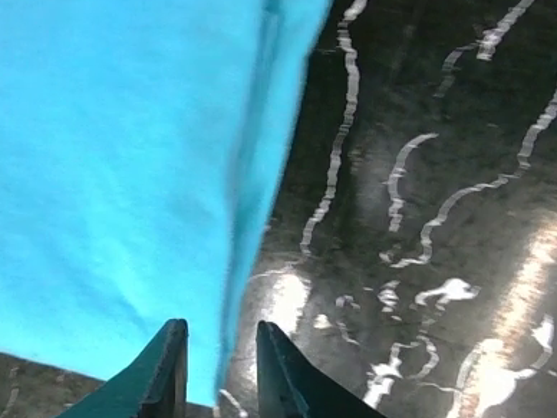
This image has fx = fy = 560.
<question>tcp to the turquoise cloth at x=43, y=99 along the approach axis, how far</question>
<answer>9.3 cm</answer>
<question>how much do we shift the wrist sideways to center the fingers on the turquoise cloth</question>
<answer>left by 6.4 cm</answer>
